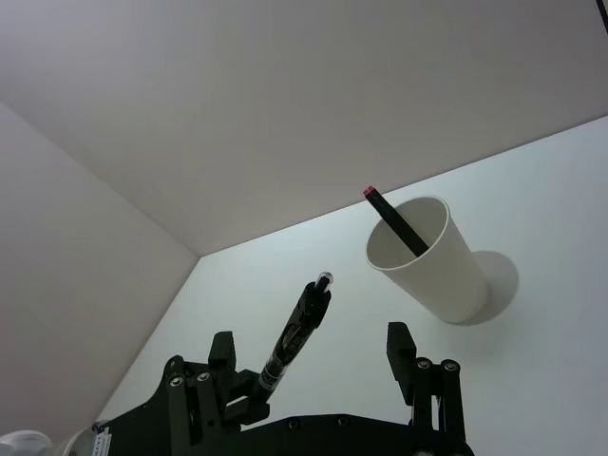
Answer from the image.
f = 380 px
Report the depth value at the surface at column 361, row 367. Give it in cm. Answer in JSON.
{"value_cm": 41.3}

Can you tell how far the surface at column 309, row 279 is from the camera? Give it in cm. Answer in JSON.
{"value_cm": 59.5}

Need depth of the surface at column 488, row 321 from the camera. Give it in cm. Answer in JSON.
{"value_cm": 34.6}

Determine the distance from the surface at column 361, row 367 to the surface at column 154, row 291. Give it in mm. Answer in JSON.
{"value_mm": 708}

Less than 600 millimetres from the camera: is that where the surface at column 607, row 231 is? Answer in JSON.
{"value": true}

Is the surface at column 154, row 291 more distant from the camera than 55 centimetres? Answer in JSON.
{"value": true}

